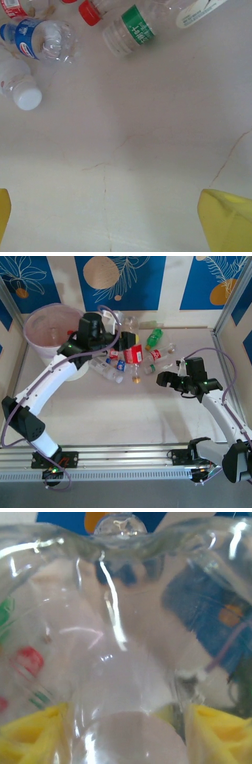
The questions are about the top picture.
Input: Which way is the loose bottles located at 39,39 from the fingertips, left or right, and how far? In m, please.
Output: About 0.088 m to the left, I think.
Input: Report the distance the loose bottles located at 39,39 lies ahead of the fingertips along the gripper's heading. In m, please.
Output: Approx. 0.233 m.
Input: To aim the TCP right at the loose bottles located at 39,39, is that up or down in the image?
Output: Head up to aim at the loose bottles located at 39,39.
